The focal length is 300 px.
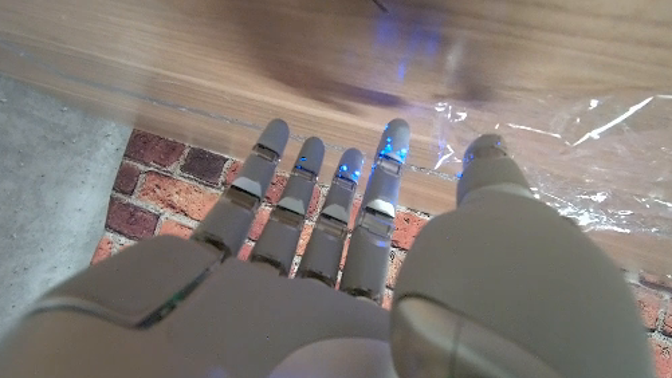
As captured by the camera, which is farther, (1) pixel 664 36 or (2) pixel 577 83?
(2) pixel 577 83

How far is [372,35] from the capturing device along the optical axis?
0.406 feet

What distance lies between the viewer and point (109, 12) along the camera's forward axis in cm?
17.6

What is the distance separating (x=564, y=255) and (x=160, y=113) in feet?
1.484

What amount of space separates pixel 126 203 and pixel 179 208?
4.43 inches

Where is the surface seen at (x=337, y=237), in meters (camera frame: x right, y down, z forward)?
(0.001, 0.019, 0.123)

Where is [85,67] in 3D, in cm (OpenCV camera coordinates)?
(-24.5, -10.9, 30.2)

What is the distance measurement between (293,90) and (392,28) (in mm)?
96

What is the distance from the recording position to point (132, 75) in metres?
0.280

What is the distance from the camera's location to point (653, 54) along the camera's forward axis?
9.2 centimetres

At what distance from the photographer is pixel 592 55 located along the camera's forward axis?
0.326 feet

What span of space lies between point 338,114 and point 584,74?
0.453ft

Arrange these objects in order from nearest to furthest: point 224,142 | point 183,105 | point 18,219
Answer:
point 183,105, point 224,142, point 18,219

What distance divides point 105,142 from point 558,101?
82.1 cm

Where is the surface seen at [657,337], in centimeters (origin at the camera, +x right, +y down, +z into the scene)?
(51.5, 22.0, 45.7)

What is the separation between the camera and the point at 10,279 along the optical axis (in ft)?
1.837

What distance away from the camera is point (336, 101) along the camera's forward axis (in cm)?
19.4

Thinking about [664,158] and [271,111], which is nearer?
[664,158]

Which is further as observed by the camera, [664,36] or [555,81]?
[555,81]

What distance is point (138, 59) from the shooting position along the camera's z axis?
0.766ft

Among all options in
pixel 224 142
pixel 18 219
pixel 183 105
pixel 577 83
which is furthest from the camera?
pixel 18 219

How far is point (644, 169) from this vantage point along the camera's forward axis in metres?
0.149

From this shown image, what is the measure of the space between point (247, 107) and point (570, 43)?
0.226 m
